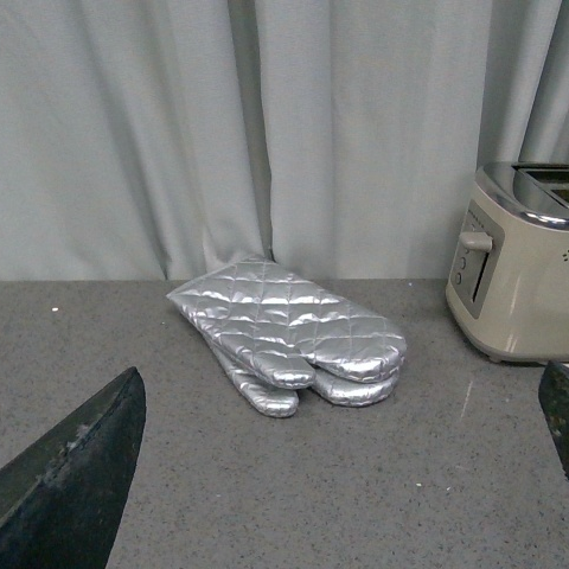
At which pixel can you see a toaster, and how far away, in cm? x=560, y=279, 45.8 cm
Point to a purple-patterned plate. not found
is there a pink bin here no
